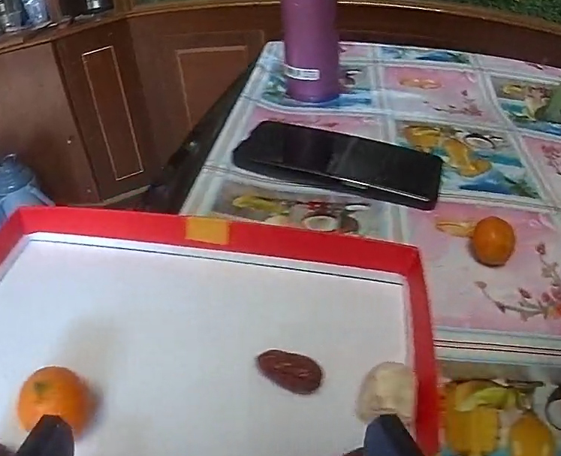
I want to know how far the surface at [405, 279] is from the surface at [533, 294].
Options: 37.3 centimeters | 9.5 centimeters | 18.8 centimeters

9.5 centimeters

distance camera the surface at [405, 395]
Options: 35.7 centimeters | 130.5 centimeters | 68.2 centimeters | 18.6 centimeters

18.6 centimeters

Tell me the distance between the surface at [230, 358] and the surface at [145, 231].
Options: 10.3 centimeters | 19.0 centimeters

10.3 centimeters

